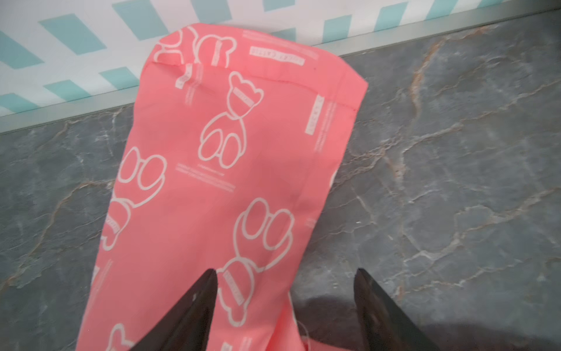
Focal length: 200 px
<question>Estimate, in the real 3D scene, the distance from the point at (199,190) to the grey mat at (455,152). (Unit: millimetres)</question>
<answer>About 201 millimetres.</answer>
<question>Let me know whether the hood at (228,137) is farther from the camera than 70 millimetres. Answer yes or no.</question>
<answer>Yes.</answer>
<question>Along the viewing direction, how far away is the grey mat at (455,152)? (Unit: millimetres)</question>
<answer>About 158 millimetres.</answer>
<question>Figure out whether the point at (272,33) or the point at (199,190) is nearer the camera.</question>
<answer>The point at (199,190).</answer>
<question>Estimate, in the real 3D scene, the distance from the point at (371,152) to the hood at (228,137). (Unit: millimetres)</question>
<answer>About 115 millimetres.</answer>
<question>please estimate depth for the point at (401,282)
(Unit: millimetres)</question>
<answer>About 136 millimetres.</answer>
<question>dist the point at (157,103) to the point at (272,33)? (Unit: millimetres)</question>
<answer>About 136 millimetres.</answer>
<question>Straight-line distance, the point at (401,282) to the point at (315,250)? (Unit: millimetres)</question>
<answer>About 62 millimetres.</answer>
